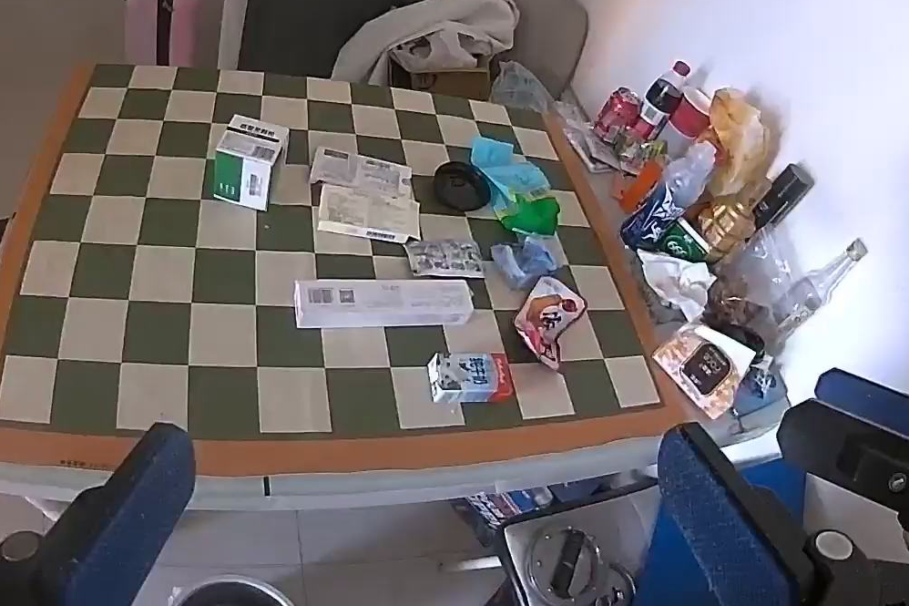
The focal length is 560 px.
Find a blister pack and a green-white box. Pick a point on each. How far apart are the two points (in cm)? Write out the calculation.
Blister pack: pixel (442, 255), depth ≈ 78.7 cm
Green-white box: pixel (248, 164), depth ≈ 66.2 cm
Gap across the image ≈ 26.8 cm
Depth gap = 78.7 − 66.2 = 12.5 cm
Distance = √(gap across the image² + depth gap²) = √(26.8² + 12.5²) = 29.6 cm
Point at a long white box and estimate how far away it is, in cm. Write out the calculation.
Position in the image: (383, 303)
Edge pixels: (293, 304), (473, 304)
Apparent size = 473 − 293 = 180 px
True size ≈ 23.0 cm
Depth = focal length × true size / apparent size = 560 × 23.0 / 180 = 71.6 cm
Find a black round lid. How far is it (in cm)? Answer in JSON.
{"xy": [458, 184], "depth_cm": 87.5}
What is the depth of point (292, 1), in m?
1.389
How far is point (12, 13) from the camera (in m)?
1.920
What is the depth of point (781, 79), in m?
0.782
